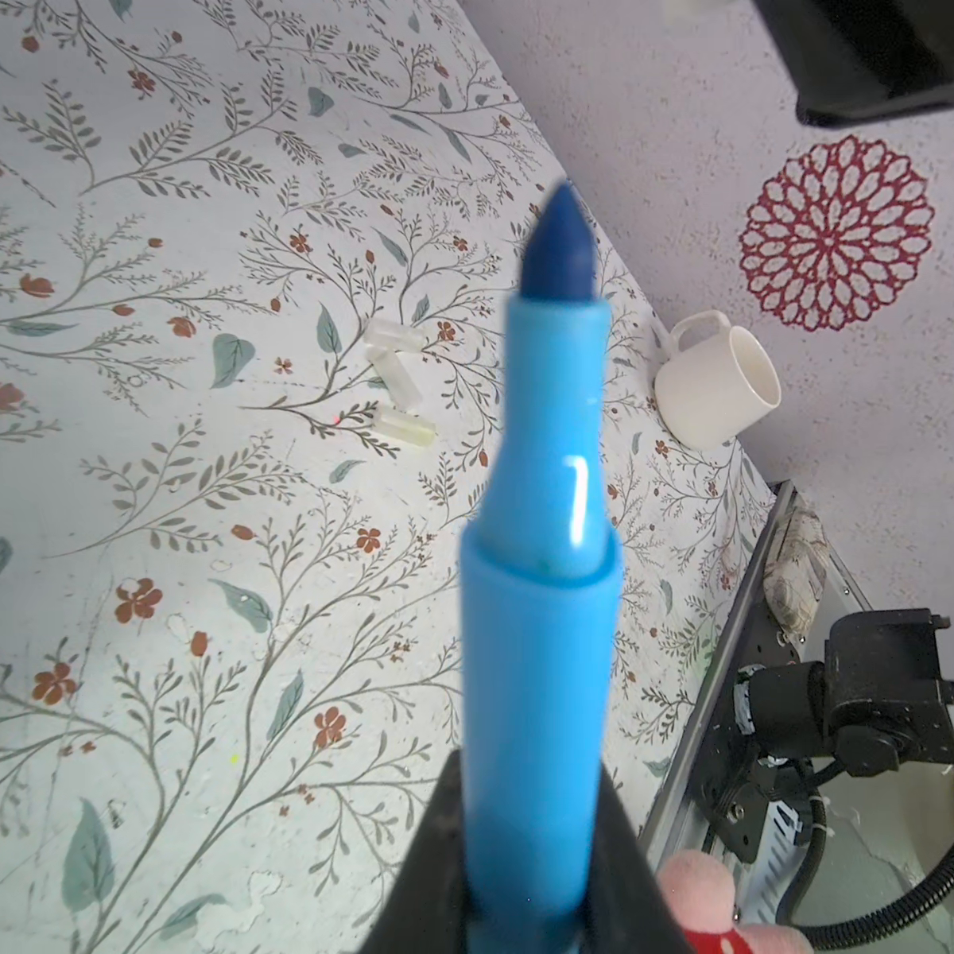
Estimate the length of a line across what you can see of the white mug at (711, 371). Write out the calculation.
Actual size ≈ 12.2 cm
Edges: (655, 404), (761, 344)
Size in pixels = √((761 − 655)² + (404 − 344)²) = 122 px
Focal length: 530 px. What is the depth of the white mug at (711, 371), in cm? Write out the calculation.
Distance = focal length × actual size / size in pixels = 530 × 12.2 / 122 = 53.0 cm
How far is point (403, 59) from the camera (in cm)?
45.7
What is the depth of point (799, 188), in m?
0.544
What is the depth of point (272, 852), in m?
0.212
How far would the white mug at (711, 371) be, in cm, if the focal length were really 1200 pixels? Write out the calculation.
Distance = focal length × actual size / size in pixels = 1200 × 12.2 / 122 = 120.0 cm
